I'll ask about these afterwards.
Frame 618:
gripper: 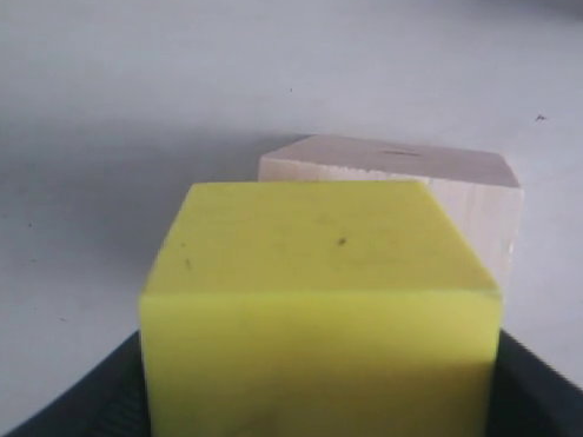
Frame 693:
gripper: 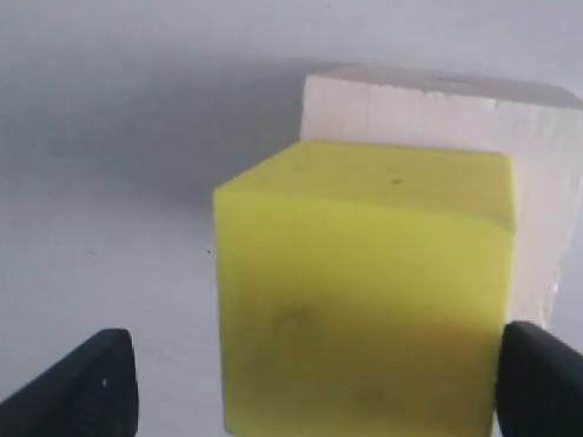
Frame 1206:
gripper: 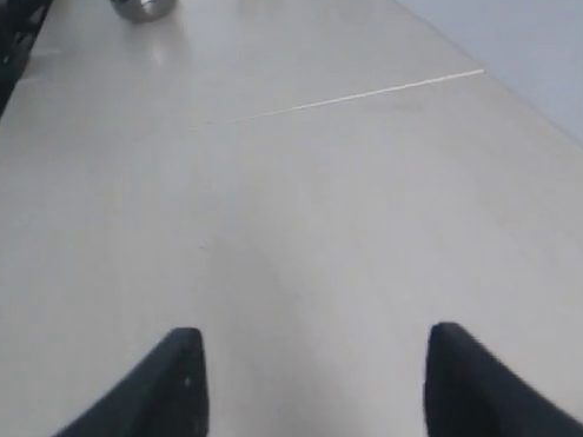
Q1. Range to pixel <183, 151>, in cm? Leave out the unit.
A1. 74.8

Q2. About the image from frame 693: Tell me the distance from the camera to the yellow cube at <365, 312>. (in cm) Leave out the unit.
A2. 12.0

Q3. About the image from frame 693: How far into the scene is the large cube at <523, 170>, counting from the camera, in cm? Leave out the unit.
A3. 15.8

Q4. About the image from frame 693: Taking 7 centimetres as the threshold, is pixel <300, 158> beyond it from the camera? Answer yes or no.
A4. Yes

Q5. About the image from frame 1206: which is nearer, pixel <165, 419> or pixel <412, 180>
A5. pixel <165, 419>

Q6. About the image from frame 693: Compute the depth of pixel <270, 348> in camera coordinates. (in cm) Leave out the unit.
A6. 13.1

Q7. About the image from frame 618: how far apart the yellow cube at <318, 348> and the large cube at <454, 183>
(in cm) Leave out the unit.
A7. 9.7

